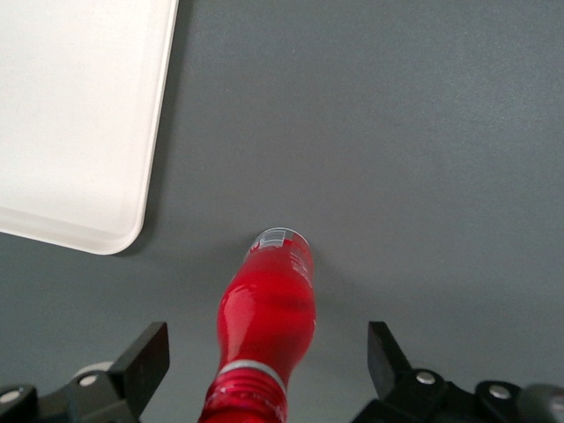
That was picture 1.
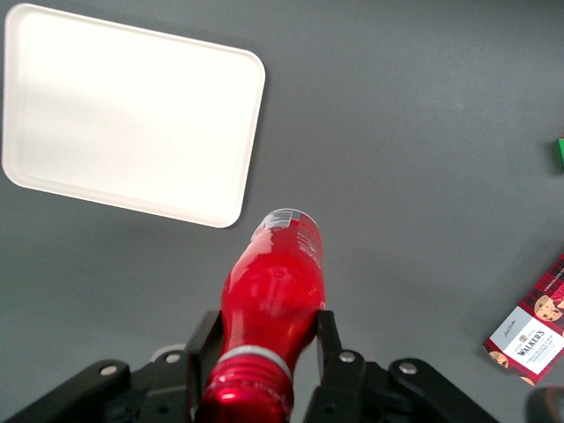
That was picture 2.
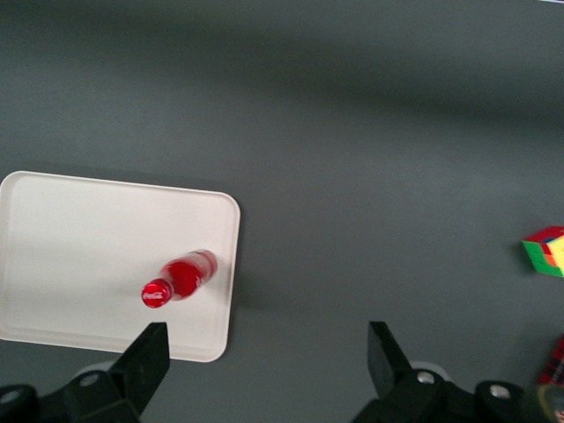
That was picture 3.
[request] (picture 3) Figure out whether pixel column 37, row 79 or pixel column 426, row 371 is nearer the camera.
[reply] Pixel column 426, row 371
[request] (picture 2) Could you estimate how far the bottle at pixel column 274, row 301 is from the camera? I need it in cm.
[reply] ~13.6 centimeters
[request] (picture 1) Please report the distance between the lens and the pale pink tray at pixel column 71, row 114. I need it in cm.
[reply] ~26.9 centimeters
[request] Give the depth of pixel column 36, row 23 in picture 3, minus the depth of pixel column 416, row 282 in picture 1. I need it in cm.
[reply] 25.3 centimeters
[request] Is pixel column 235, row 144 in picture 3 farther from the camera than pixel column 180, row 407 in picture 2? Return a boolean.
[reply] True
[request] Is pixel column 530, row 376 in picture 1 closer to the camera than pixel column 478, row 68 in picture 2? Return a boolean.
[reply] True
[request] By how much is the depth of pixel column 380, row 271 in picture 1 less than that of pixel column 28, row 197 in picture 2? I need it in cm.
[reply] 25.8 centimeters
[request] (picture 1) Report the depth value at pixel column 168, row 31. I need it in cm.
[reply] ~25.3 centimeters
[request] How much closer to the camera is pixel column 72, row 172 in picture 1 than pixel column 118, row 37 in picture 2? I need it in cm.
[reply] 21.6 centimeters
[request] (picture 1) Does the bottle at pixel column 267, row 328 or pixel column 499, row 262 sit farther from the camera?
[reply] Pixel column 499, row 262
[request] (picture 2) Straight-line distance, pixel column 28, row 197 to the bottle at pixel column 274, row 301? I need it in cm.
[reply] ~58.2 centimeters
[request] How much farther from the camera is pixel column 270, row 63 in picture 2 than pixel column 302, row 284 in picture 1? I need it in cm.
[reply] 32.1 centimeters
